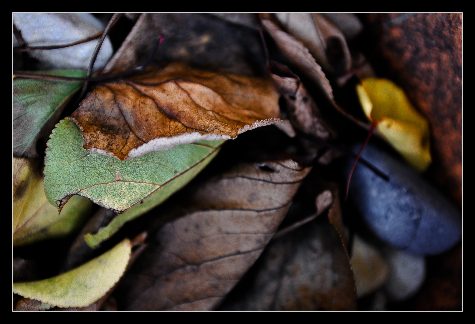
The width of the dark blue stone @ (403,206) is 2.4 cm.
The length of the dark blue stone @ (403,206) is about 4.5 cm.
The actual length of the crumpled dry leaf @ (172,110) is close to 5.5 cm.
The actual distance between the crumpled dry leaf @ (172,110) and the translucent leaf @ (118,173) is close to 2.2 cm.
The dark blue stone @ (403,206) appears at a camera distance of 12.2 cm.
